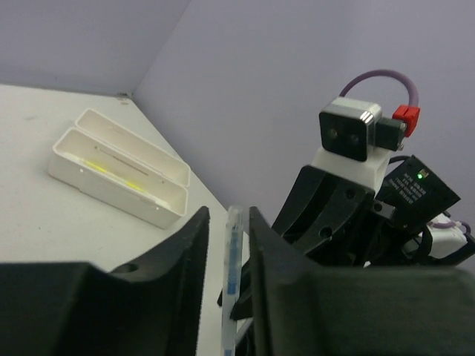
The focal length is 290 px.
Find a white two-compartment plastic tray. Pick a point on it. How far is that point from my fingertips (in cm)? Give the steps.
Where the fingertips would meet: at (226, 228), depth ~ 14.8 cm
White two-compartment plastic tray: at (154, 190), depth ~ 66.1 cm
Forward = object depth - fingertip depth = 66.1 - 14.8 = 51.3 cm
Right of the fingertips ~ -19.3 cm
Down from the fingertips ~ 0.0 cm
Distance = sqrt(forward**2 + right**2 + down**2) = sqrt(51.3**2 + (-19.3)**2 + 0.0**2) = 54.8 cm
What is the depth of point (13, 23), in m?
0.57
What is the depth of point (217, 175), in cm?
88.6
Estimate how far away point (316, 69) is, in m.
0.73
